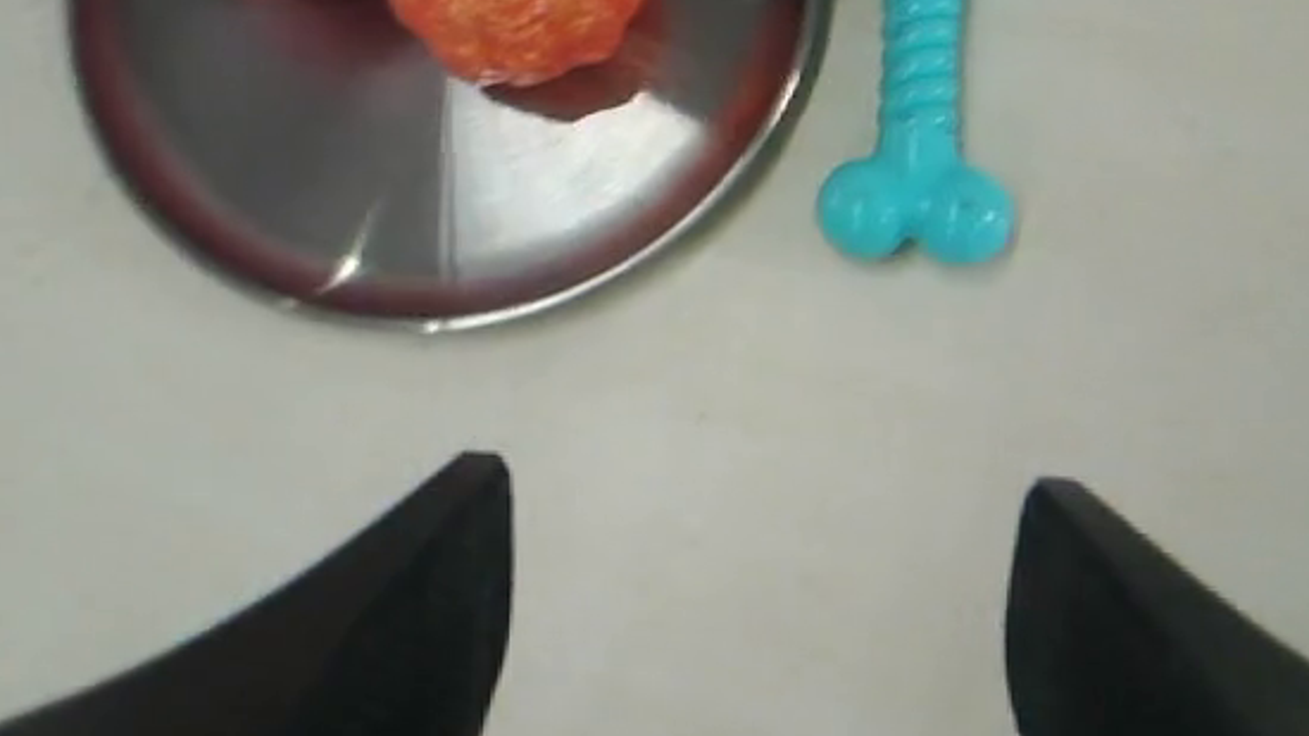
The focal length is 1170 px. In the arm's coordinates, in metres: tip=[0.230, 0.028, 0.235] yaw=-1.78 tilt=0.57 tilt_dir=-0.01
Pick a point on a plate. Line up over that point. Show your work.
Plate: at (289, 213)
Going straight down, the gripper lands at: (824, 528)
Offset right in the image ≈ -0.181 m
Offset up in the image ≈ 0.100 m
Image right, in the arm's axes = (cos(yaw), sin(yaw)) = (cos(-1.78), sin(-1.78)) = (-0.208, -0.978)
Image up, in the arm's axes = (-sin(yaw), cos(yaw)) = (0.978, -0.208)
Move = offset right × image right + offset up × image up = -0.181 × (-0.208, -0.978) + 0.100 × (0.978, -0.208) = (0.135, 0.156) m
New position = tip + move = (0.230, 0.028) + (0.135, 0.156) = (0.365, 0.184) m
Length of the move = √(0.135² + 0.156²) = 0.206 m
Lined up already (within 0.02 m)? 0.206 ≥ 0.02, so no
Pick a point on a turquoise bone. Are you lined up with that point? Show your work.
Turquoise bone: at (922, 55)
Going straight down, the gripper lands at: (824, 528)
Offset right in the image ≈ 0.031 m
Offset up in the image ≈ 0.147 m
Image right, in the arm's axes = (cos(yaw), sin(yaw)) = (cos(-1.78), sin(-1.78)) = (-0.208, -0.978)
Image up, in the arm's axes = (-sin(yaw), cos(yaw)) = (0.978, -0.208)
Move = offset right × image right + offset up × image up = 0.031 × (-0.208, -0.978) + 0.147 × (0.978, -0.208) = (0.137, -0.061) m
New position = tip + move = (0.230, 0.028) + (0.137, -0.061) = (0.367, -0.033) m
Length of the move = √(0.137² + (-0.061)²) = 0.150 m
Lined up (within 0.02 m)? 0.150 ≥ 0.02, so no
